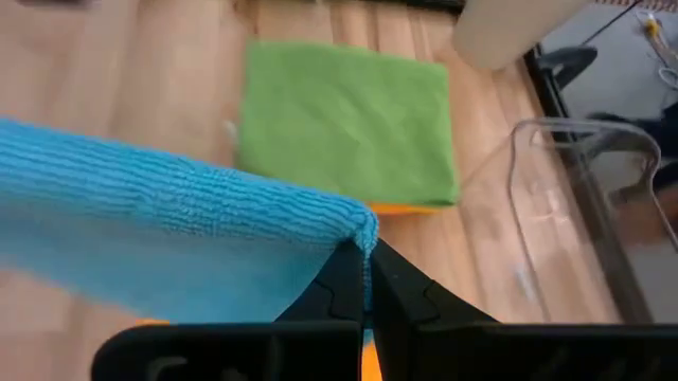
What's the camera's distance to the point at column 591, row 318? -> 37.1 cm
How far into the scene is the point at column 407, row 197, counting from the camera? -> 30.0 cm
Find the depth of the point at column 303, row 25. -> 44.2 cm
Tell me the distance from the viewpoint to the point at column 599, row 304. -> 37.9 cm
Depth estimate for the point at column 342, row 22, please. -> 46.0 cm
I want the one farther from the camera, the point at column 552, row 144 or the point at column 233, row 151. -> the point at column 552, row 144
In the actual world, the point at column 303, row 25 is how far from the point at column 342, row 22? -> 5.5 cm
